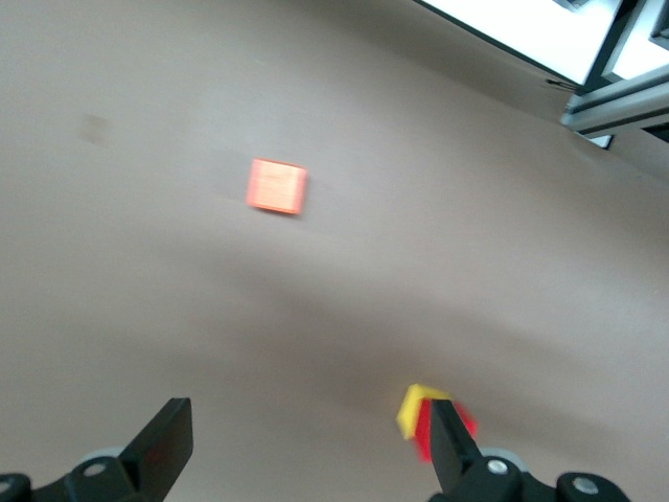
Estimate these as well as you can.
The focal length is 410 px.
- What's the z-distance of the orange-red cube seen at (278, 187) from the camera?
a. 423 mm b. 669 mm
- a. 423 mm
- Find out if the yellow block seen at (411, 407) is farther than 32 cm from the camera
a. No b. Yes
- b. Yes
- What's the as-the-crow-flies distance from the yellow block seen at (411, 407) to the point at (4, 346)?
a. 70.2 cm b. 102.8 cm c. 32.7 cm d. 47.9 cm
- d. 47.9 cm
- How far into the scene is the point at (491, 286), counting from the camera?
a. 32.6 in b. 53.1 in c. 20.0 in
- c. 20.0 in
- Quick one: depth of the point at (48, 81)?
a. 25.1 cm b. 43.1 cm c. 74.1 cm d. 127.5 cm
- b. 43.1 cm
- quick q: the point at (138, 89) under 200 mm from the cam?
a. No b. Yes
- a. No
